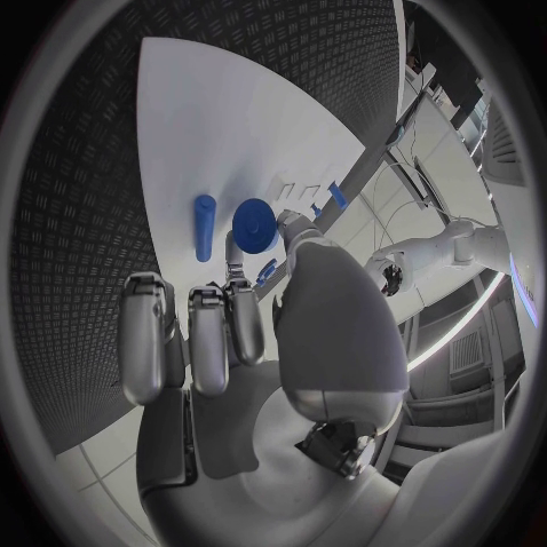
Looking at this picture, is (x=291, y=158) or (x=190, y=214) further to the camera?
(x=291, y=158)

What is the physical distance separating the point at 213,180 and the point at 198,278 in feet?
0.348

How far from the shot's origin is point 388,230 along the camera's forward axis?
132.4cm

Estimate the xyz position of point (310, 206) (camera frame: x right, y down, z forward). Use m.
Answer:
(0.071, -0.101, 0.277)

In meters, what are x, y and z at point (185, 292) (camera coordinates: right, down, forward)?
(-0.105, 0.018, 0.166)

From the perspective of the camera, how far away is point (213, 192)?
9.9cm

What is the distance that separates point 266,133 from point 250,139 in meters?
0.014

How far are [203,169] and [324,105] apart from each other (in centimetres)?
12.0

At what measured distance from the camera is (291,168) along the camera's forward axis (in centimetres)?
14.9

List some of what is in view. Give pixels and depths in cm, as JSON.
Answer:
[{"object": "blue peg", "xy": [205, 226], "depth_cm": 9.4}]

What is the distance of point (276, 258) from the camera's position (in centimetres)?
41.2

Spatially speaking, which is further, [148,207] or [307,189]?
[307,189]

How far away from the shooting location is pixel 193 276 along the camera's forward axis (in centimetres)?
15.7

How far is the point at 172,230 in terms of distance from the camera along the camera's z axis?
3.59 inches

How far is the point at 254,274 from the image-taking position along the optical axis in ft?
1.183

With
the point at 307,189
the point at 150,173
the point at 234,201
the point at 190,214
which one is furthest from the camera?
the point at 307,189

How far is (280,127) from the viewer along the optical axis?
0.314ft

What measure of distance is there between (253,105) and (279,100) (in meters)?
0.021
